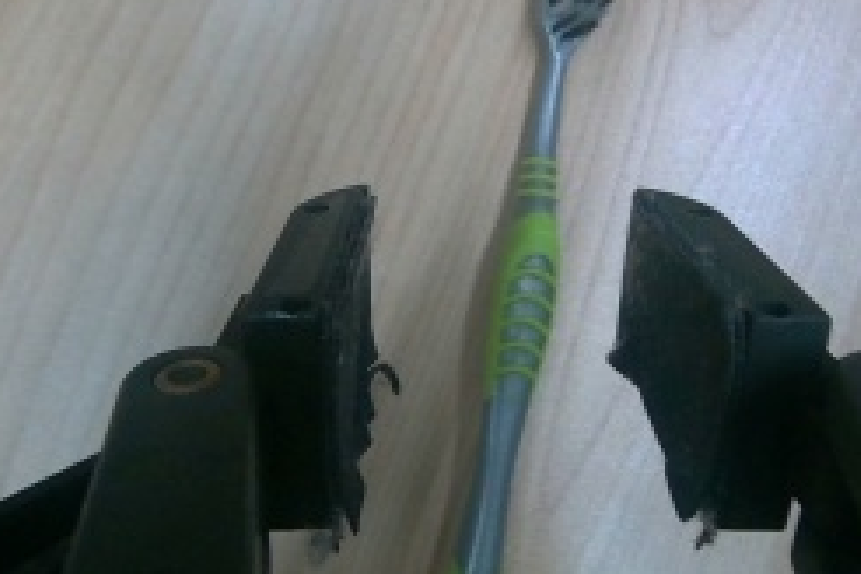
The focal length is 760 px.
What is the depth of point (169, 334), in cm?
15.9
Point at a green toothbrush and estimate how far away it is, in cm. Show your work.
Position in the image: (523, 316)
Endpoints: (495, 271), (557, 282)
Span in the image = √((557 - 495)² + (282 - 271)²) = 63 px
True span ≈ 1.3 cm
Depth = focal length · true span / span in the image = 760 · 1.3 / 63 = 15.7 cm
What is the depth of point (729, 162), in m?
0.166
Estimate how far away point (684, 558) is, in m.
0.155
